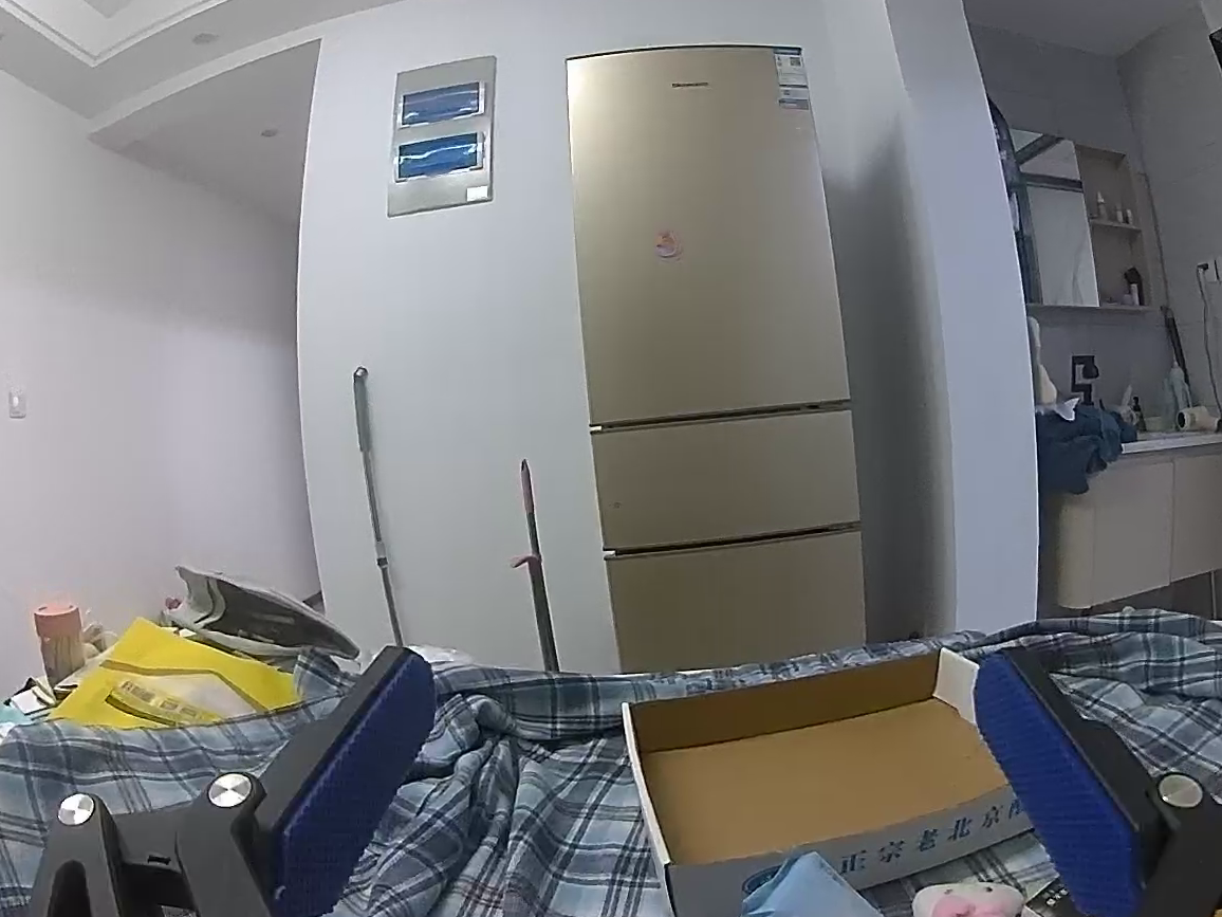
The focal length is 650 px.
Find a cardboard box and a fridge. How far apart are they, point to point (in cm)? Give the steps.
Cardboard box: pixel (868, 767), depth: about 36.5 cm
Fridge: pixel (721, 419), depth: about 126.8 cm
Offset across the image: about 28.3 cm
Depth offset = 126.8 - 36.5 = 90.3 cm
Straight-line distance = sqrt(offset across the image^2 + depth offset^2) = sqrt(28.3^2 + 90.3^2) = 94.6 cm
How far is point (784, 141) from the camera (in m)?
1.247
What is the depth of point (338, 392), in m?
1.668
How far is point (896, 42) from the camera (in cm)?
132.4
